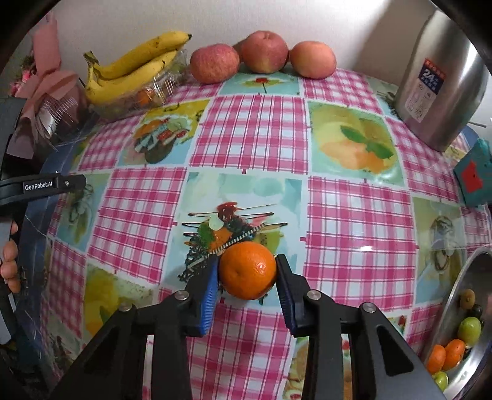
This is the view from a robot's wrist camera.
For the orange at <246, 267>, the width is 1.3 in.
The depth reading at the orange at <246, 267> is 3.9 in.
